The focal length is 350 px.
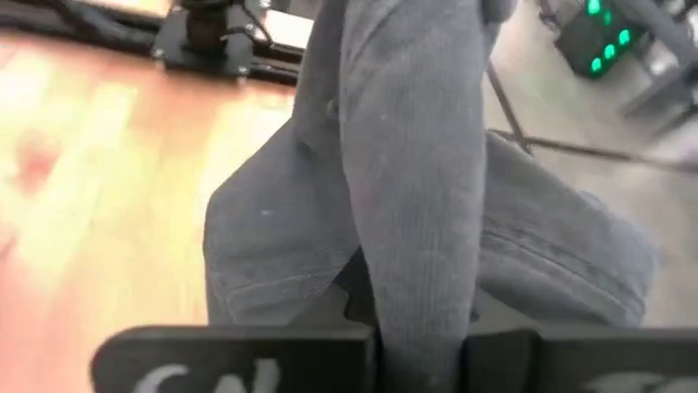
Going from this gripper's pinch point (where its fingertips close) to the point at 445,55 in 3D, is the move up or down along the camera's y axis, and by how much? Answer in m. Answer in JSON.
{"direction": "up", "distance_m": 0.047}

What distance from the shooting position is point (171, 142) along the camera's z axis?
1.386ft

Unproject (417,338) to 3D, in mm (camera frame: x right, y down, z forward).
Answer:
(12, 25, 61)

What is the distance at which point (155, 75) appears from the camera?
47.2 cm

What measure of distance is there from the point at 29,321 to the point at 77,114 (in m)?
0.235

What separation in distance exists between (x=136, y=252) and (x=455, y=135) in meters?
0.360

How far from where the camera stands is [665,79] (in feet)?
8.171

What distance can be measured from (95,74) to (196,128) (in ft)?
0.477

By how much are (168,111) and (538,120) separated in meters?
2.384

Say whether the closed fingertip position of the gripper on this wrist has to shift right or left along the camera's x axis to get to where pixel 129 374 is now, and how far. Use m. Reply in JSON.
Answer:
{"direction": "left", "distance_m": 0.033}

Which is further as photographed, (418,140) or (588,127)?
(588,127)

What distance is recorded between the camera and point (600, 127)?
2459 millimetres

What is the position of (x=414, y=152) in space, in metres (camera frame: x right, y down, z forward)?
(0.013, -0.009, 0.071)

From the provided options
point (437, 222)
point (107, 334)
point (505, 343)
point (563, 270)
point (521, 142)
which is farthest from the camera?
point (521, 142)

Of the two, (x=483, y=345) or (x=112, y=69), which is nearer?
(x=483, y=345)

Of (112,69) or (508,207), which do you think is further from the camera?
(112,69)

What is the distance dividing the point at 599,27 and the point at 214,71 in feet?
10.643

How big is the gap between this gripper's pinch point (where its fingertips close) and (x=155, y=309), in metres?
0.295

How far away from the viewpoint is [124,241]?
345mm

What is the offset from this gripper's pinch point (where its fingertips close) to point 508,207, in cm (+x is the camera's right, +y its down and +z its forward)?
(4.5, -1.4, 1.3)

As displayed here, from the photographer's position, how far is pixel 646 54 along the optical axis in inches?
105.56

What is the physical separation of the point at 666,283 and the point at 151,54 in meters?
2.376

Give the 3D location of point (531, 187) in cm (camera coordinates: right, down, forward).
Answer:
(6.5, -0.3, 12.5)

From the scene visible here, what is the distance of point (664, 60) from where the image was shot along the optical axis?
8.427 feet

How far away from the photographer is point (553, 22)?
126.41 inches

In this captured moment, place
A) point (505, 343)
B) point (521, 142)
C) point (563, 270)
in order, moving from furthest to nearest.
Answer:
1. point (521, 142)
2. point (563, 270)
3. point (505, 343)

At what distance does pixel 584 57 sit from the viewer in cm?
280.4
